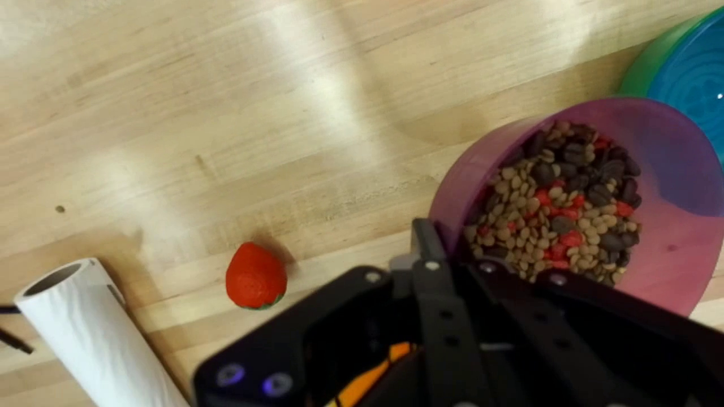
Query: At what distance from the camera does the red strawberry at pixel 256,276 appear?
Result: 11.5 inches.
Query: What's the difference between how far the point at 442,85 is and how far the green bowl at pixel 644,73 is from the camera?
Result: 1.7 inches.
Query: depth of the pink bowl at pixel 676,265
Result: 7.0 inches.
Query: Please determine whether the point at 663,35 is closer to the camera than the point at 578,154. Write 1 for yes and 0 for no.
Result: 0
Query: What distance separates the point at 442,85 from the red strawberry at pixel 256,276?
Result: 7.2 inches.
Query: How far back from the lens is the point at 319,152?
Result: 11.4 inches.
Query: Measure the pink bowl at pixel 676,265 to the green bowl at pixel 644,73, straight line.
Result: 4.3 inches.
